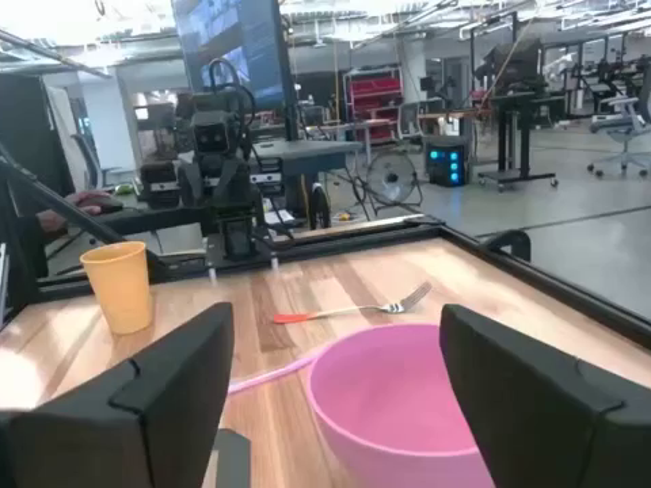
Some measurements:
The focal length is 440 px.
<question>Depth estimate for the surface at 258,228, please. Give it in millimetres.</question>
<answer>Around 789 millimetres.</answer>
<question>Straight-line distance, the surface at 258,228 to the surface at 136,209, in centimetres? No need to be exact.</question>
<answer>Around 37 centimetres.</answer>
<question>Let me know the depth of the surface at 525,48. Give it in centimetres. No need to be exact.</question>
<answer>Around 420 centimetres.</answer>
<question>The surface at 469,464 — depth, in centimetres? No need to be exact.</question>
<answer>Around 22 centimetres.</answer>
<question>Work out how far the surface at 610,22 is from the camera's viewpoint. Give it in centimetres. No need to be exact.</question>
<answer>Around 489 centimetres.</answer>
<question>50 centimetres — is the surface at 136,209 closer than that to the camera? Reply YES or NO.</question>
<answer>NO.</answer>
